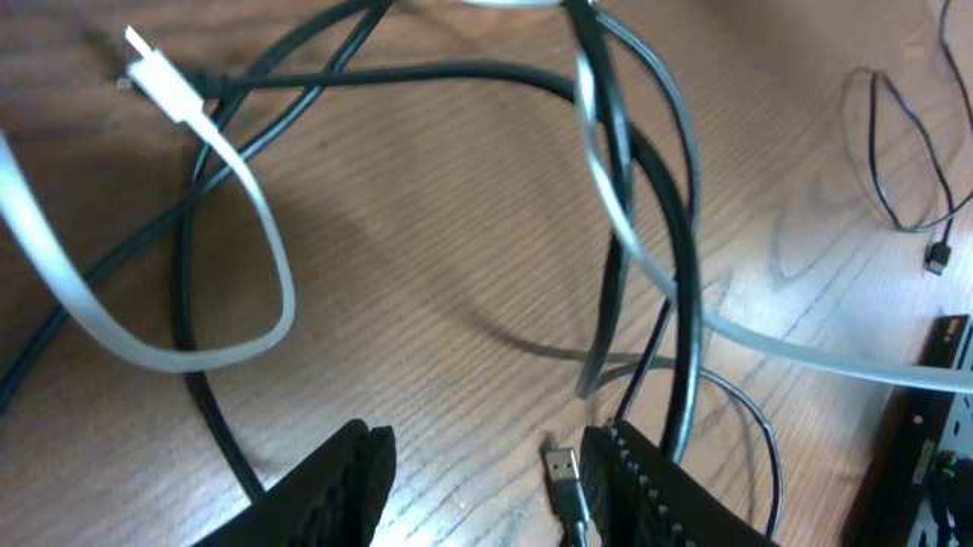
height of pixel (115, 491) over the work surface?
Measured up from the work surface, pixel (115, 491) is at 0 millimeters.
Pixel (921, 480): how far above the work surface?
Relative to the work surface, the height of pixel (921, 480) is 25 millimeters.
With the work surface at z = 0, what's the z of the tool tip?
To bring its tips level with the work surface, the hand must descend 94 millimeters.
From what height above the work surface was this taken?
The lens's height over the work surface is 180 millimeters.
